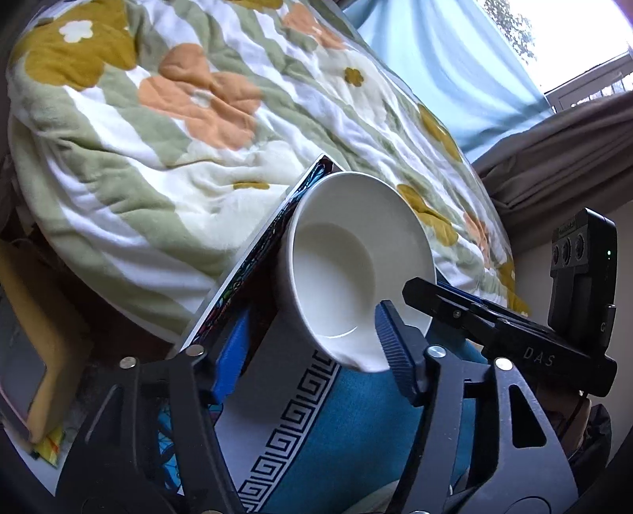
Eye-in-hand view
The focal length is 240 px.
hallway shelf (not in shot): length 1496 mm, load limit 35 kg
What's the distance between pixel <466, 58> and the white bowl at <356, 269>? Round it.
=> 126cm
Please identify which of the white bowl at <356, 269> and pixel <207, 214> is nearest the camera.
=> The white bowl at <356, 269>
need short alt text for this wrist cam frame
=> Gripper around a white bowl beside a bed
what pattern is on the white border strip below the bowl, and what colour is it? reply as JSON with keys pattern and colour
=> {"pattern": "Greek key", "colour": "black"}
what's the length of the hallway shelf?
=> 1496 mm
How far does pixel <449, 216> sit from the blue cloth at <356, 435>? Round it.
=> 66cm
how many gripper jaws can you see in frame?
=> Two
